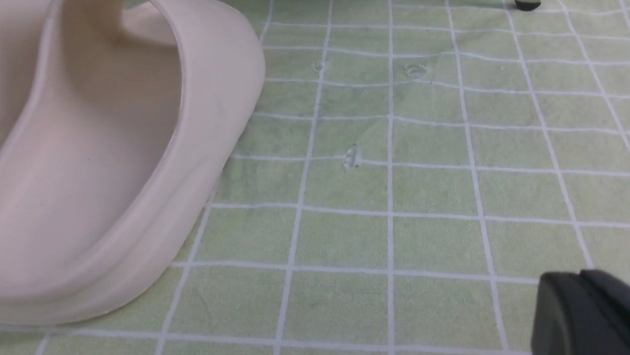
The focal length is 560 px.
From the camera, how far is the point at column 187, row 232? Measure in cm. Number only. 28.2
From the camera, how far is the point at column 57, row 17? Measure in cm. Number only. 30.6
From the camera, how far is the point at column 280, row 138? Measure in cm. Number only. 34.9
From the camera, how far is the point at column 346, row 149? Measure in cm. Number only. 34.0
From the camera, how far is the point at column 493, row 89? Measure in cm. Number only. 37.7
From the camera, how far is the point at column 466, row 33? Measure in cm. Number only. 42.9
